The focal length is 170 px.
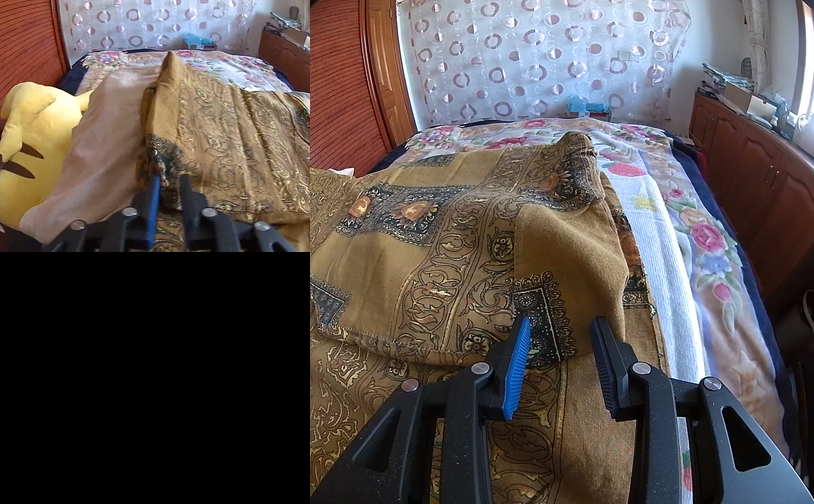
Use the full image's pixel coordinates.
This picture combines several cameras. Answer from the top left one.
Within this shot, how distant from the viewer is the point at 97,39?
169.6 centimetres

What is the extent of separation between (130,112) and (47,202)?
12.6 centimetres

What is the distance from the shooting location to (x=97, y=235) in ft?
0.20

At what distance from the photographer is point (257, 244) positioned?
46mm

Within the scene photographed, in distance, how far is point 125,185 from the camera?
5.17 inches

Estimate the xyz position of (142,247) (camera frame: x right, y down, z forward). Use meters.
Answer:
(-0.006, 0.052, 0.060)

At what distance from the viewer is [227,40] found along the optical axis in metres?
1.71

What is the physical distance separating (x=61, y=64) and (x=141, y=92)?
978mm

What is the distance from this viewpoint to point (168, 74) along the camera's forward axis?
19.2 centimetres

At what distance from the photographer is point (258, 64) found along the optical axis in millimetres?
1098

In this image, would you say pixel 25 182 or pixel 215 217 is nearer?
pixel 215 217

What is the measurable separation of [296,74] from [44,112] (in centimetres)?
192.5

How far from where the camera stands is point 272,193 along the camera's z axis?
0.417 ft

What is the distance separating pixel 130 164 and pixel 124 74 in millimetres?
160

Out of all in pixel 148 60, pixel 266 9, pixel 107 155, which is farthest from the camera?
pixel 266 9

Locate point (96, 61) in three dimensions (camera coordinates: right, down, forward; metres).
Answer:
(-0.372, -0.408, 0.996)

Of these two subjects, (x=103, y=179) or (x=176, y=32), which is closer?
(x=103, y=179)

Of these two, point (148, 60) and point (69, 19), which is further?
point (69, 19)

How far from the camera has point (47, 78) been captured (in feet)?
2.55

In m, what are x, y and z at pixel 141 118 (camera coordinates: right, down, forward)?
(-0.014, -0.007, 0.173)

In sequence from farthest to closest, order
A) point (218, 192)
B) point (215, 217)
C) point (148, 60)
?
point (148, 60), point (218, 192), point (215, 217)

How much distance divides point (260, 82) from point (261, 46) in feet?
4.38

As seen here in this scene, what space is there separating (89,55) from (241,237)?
124.5cm
